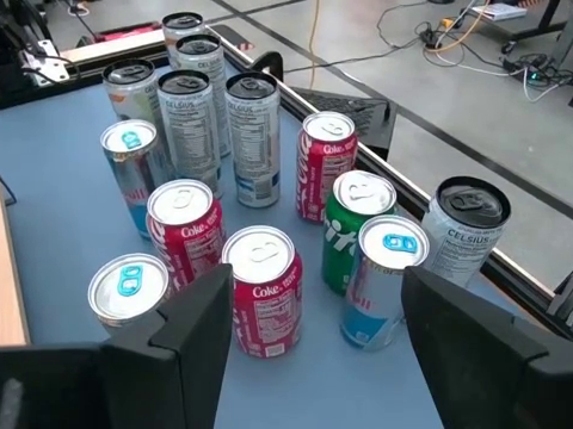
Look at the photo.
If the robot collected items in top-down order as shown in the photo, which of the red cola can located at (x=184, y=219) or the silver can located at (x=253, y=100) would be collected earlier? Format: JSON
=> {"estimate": "the silver can"}
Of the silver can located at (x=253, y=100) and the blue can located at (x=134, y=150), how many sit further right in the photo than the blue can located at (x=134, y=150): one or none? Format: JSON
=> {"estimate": "one"}
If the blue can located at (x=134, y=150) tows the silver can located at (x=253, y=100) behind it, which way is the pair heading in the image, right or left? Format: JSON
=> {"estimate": "left"}
